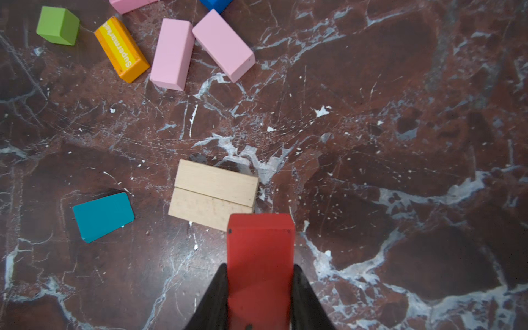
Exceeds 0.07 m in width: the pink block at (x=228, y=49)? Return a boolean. false
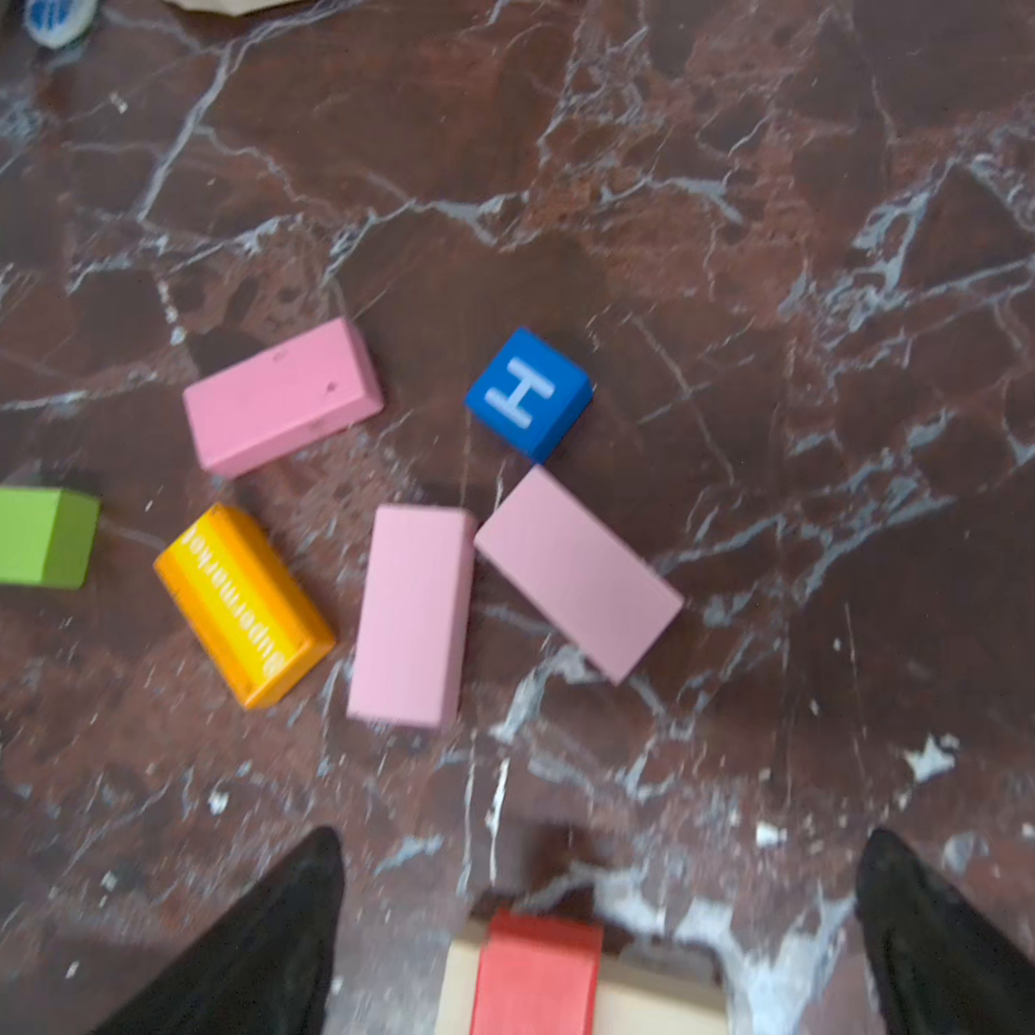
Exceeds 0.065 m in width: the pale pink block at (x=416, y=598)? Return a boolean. false
